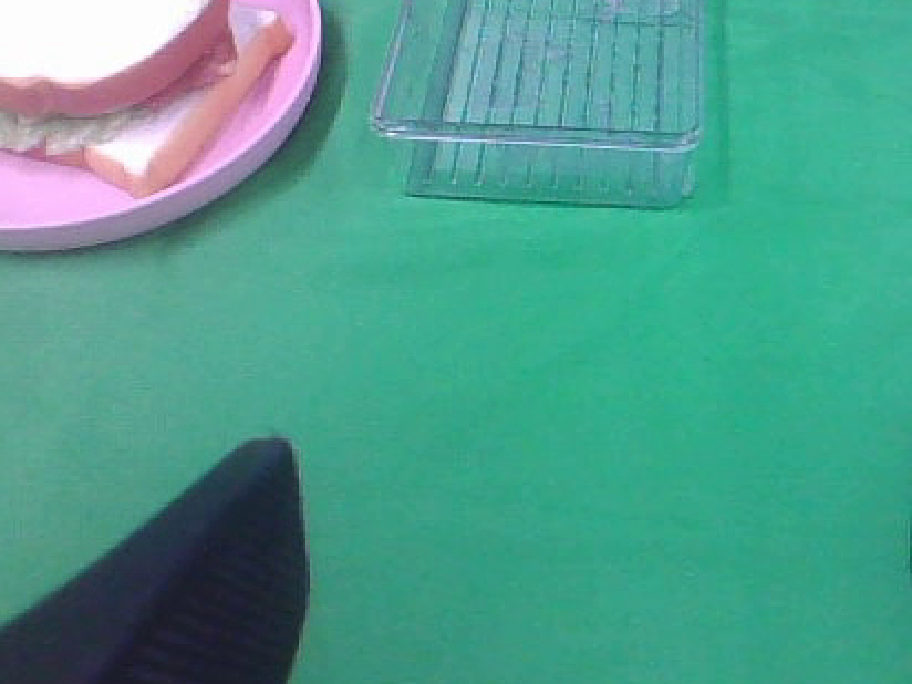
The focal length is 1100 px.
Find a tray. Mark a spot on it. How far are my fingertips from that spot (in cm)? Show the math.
Where the fingertips would meet: pixel (596, 501), depth ≈ 12.0 cm
Tray: pixel (547, 29), depth ≈ 53.8 cm
Forward = object depth − fingertip depth = 53.8 − 12.0 = 41.8 cm
Right of the fingertips ≈ -2.3 cm
Down from the fingertips ≈ -12.1 cm
Total distance = √(forward² + right² + down²) = √(41.8² + (-2.3)² + (-12.1)²) = 43.6 cm
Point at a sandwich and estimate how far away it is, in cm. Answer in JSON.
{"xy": [78, 29], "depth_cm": 46.2}
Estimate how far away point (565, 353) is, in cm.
41.8
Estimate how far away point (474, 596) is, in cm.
35.8
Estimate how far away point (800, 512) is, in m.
0.38
